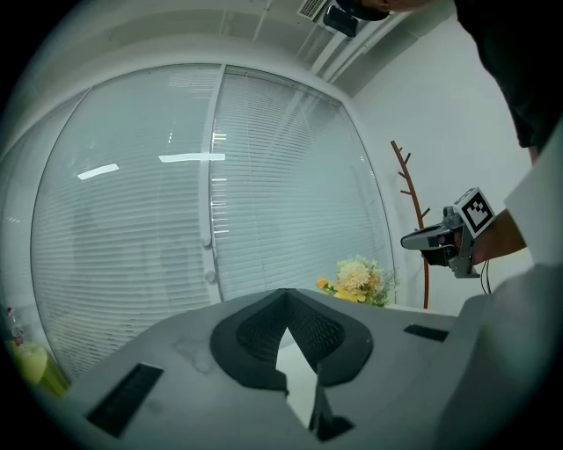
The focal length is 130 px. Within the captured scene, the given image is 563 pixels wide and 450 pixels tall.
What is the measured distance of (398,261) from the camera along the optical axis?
731 millimetres

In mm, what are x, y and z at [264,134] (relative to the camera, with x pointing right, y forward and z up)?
(-77, 485, 380)

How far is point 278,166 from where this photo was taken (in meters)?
0.487

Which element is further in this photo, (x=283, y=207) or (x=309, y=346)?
(x=283, y=207)

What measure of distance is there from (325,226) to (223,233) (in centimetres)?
38.6

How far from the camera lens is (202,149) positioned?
373 mm

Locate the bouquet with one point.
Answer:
(357,279)

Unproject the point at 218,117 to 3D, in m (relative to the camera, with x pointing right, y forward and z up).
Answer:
(-0.257, 0.412, 0.437)

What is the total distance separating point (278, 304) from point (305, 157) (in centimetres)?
59.9

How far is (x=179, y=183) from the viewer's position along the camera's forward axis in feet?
1.090

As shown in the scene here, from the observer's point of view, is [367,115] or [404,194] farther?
[367,115]

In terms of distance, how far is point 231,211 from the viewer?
39.3 centimetres

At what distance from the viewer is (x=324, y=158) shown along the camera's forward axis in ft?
1.970

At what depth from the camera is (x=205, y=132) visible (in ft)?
1.252

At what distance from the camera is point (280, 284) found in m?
0.419

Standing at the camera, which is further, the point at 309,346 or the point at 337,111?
the point at 337,111

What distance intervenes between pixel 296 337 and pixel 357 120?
1436 mm

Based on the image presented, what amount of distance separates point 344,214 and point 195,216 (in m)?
0.596
